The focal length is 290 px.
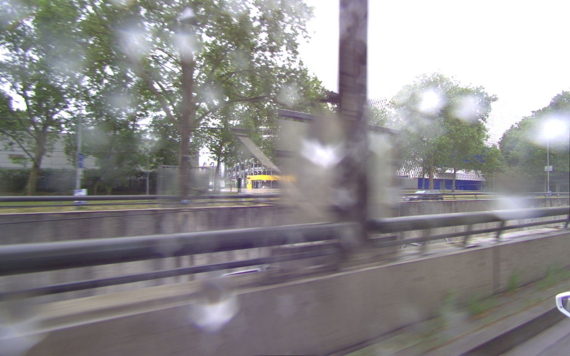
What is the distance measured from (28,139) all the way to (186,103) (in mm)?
33645

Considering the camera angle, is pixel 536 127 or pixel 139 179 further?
pixel 536 127

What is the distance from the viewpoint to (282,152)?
47586 mm

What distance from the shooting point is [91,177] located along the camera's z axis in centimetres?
3435

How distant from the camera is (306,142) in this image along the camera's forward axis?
152 feet

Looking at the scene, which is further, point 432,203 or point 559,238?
point 432,203

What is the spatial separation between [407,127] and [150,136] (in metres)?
38.9

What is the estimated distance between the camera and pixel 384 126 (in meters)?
50.4

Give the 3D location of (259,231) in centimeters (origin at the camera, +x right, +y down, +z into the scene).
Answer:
(-102, 178, 1059)

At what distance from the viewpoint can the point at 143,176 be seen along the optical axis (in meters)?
44.2

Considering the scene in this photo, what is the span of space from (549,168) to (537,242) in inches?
2704

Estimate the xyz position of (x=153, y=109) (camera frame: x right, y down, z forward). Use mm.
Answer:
(-17745, -8979, 38721)

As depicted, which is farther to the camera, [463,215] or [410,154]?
[410,154]

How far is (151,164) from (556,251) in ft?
127

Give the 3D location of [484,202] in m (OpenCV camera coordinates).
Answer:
(12.67, 1.38, 18.76)

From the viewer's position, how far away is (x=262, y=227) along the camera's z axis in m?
10.6

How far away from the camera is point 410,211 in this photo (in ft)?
49.1

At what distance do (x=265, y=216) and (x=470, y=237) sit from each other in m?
14.1

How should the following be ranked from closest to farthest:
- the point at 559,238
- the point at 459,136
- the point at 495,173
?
the point at 559,238
the point at 459,136
the point at 495,173

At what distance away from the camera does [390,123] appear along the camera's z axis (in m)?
56.1

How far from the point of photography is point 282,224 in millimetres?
11099

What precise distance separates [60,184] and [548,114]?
77669mm

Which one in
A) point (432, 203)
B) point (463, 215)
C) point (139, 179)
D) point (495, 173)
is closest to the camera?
point (432, 203)
